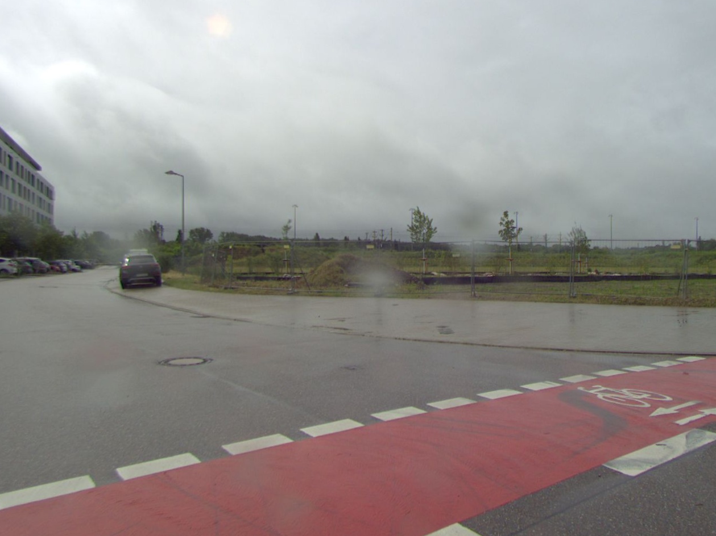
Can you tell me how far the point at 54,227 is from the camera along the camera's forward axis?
7774 cm

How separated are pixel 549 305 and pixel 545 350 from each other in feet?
25.8

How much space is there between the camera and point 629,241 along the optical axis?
18.1 meters

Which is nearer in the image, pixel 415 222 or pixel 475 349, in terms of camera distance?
pixel 475 349

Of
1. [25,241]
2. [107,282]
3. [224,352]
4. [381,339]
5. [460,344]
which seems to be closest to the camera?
[224,352]

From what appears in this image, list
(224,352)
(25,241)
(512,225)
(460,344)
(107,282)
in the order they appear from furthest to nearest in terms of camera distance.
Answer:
1. (25,241)
2. (512,225)
3. (107,282)
4. (460,344)
5. (224,352)

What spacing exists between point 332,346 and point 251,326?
416 cm

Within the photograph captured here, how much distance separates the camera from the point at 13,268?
1695 inches

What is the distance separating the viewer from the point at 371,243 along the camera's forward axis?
67.5ft

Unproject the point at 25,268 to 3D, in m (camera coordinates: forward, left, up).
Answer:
(49.27, 27.88, -0.03)

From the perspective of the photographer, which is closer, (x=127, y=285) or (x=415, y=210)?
(x=127, y=285)

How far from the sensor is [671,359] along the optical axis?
26.5 ft

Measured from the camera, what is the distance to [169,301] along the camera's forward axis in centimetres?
2041

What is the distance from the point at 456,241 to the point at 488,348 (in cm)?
1110

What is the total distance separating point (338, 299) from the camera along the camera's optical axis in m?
19.7

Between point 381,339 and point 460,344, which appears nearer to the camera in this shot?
point 460,344

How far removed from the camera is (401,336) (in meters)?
11.2

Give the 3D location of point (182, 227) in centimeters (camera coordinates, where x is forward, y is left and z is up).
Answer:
(4149, 1261, 280)

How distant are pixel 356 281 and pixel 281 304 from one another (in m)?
7.00

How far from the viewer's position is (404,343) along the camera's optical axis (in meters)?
9.98

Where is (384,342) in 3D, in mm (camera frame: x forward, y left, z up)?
(9969, -478, -1252)

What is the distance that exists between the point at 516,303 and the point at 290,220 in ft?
131

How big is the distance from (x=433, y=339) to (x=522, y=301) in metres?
8.19
